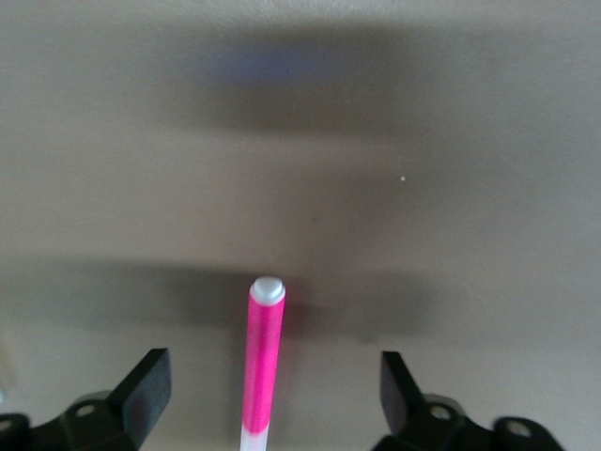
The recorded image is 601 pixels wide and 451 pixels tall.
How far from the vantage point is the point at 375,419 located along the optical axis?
0.679 feet

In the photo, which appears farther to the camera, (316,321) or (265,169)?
(316,321)

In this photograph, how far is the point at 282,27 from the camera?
12.0 centimetres

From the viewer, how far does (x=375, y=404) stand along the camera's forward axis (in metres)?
0.20

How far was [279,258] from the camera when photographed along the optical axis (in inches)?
6.35

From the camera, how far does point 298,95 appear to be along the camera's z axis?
13.0 centimetres

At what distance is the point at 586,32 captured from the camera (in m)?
0.12

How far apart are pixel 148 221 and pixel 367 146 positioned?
0.315 feet

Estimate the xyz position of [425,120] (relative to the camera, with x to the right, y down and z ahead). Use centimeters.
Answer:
(4.5, -3.9, 13.3)

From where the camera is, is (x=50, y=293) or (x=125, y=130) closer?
(x=125, y=130)

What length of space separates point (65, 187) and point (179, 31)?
3.14 inches

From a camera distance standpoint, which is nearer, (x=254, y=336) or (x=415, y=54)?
(x=415, y=54)

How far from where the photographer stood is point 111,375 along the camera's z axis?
0.20 metres

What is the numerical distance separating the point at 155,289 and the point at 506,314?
166 millimetres

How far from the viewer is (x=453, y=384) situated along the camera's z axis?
19.3cm

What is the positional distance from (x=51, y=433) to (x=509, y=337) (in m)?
0.19

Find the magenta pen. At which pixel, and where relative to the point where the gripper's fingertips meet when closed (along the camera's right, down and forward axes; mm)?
[262,368], offset (-9, 10, 16)

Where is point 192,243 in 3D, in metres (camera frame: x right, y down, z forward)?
(-0.048, 0.007, 0.159)
